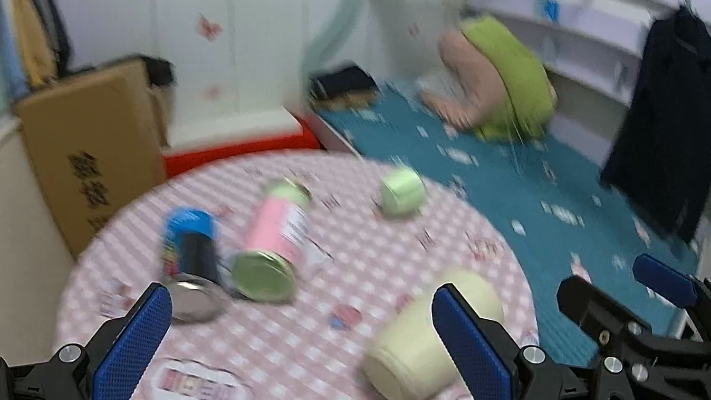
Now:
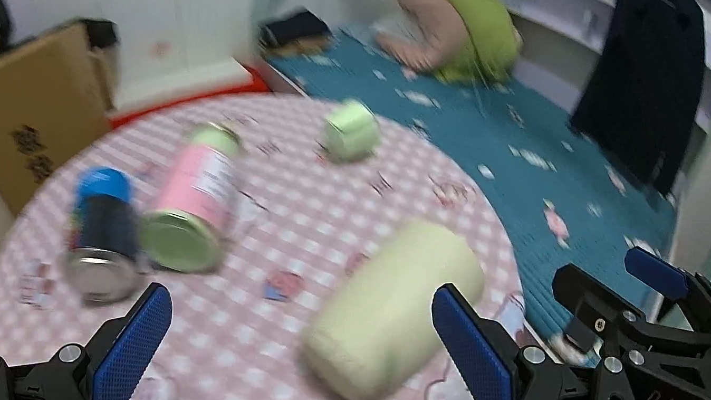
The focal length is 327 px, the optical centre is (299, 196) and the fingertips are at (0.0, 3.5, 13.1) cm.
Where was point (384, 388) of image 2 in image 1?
[424, 393]
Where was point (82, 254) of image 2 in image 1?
[179, 279]
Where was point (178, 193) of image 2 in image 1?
[266, 237]
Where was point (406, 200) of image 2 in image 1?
[446, 253]
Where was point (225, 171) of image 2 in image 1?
[302, 222]
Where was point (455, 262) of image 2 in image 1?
[481, 301]
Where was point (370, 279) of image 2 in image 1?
[415, 314]
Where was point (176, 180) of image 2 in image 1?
[263, 226]
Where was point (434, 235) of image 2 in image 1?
[467, 280]
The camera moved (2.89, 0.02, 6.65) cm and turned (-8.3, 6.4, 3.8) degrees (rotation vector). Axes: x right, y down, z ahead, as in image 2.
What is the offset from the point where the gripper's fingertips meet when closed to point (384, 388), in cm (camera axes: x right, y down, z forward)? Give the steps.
In image 1: (424, 393)
Lens distortion: too large to triangulate
Estimated depth ≈ 15.6 cm
Right of the camera ≈ 4.7 cm
Down from the camera ≈ 10.8 cm
Offset = (right, down, depth) - fingertips = (4.7, 10.8, 15.6) - (0.0, 3.5, 13.1) = (4.7, 7.3, 2.5) cm
Between the fingers? no
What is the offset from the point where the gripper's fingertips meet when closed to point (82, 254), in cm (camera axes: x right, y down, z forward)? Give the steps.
In image 1: (179, 279)
Lens distortion: too large to triangulate
Estimated depth ≈ 19.9 cm
Right of the camera ≈ -16.1 cm
Down from the camera ≈ 4.3 cm
Offset = (right, down, depth) - fingertips = (-16.1, 4.3, 19.9) - (0.0, 3.5, 13.1) = (-16.1, 0.8, 6.8) cm
Between the fingers? no
